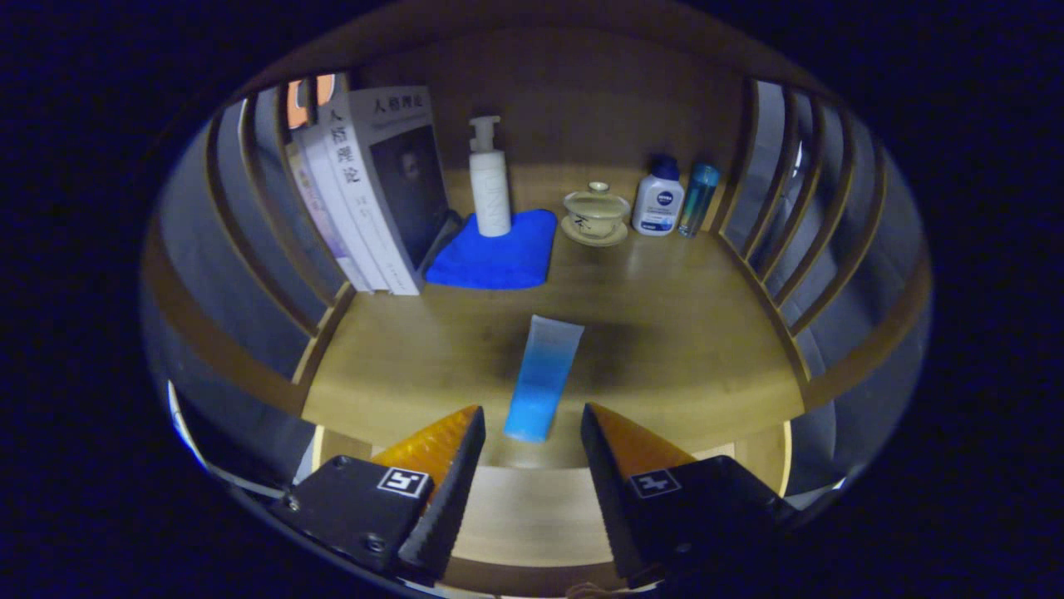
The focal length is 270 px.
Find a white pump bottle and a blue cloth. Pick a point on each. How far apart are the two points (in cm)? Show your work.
White pump bottle: at (485, 159), depth ≈ 25.5 cm
Blue cloth: at (482, 263), depth ≈ 28.3 cm
Offset in the image plane ≈ 13.5 cm
Depth offset = 28.3 - 25.5 = 2.8 cm
Straight-line distance = √(offset in the image plane² + depth offset²) = √(13.5² + 2.8²) = 13.8 cm
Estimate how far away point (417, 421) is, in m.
0.177
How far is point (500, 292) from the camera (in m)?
0.278
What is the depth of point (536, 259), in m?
0.289
